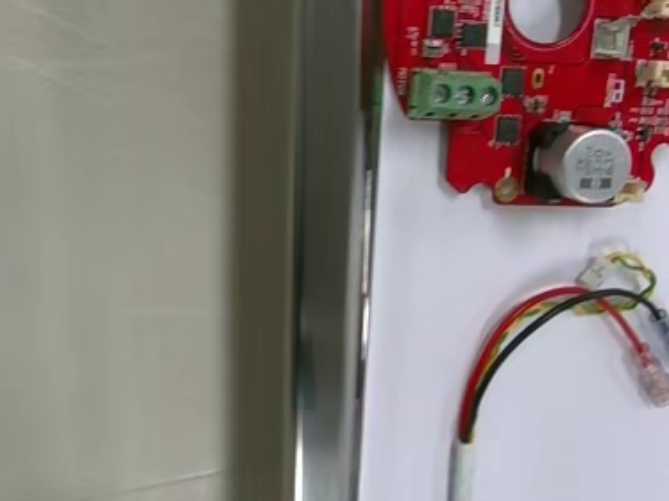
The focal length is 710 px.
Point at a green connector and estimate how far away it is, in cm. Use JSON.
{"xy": [428, 92], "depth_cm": 15.2}
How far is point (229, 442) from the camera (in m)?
0.16
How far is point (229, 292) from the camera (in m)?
0.15
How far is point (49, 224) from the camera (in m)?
0.14
